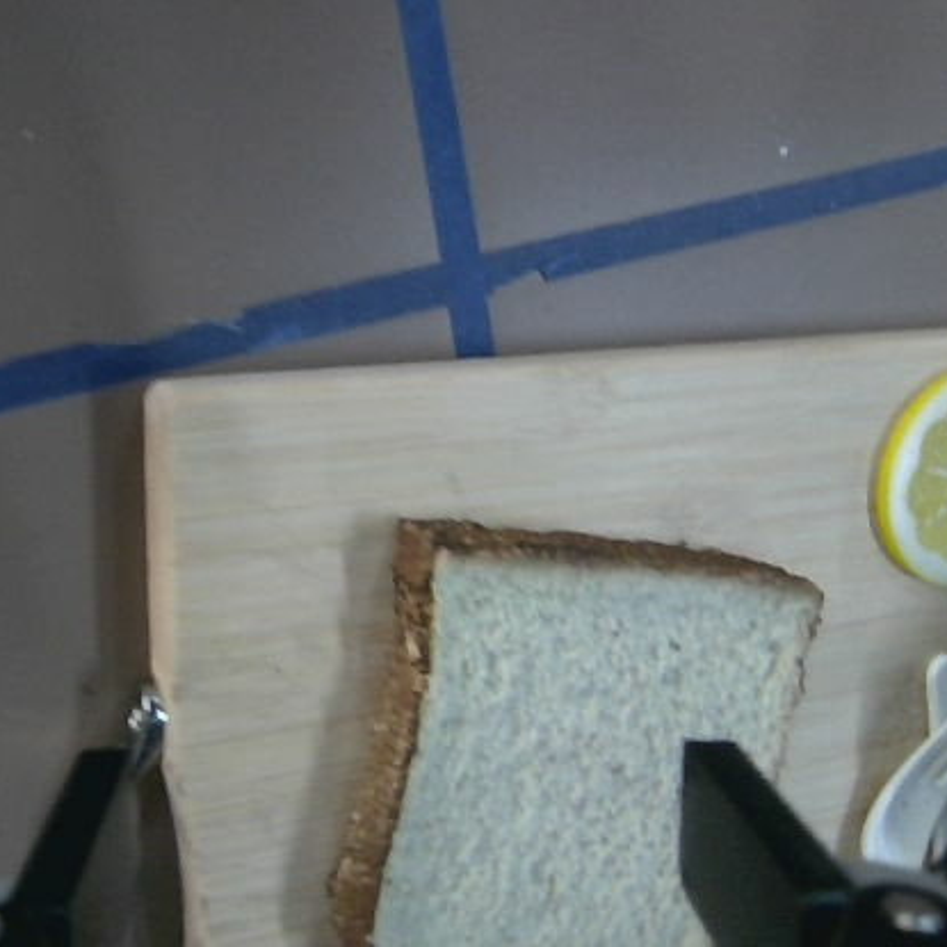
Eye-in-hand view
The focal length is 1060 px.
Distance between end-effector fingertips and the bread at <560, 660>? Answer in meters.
0.075m
